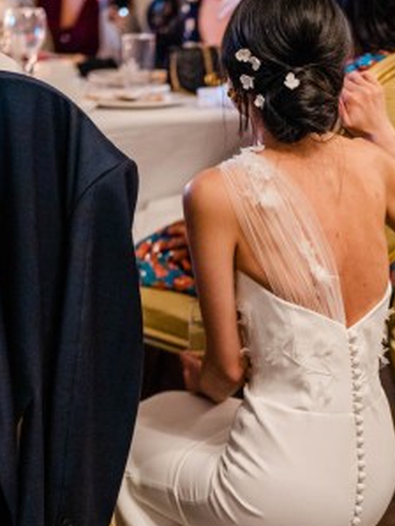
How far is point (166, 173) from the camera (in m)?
2.842
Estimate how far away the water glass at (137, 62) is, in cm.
315.4
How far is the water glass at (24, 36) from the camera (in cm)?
299.2
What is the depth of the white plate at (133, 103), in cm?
290.8
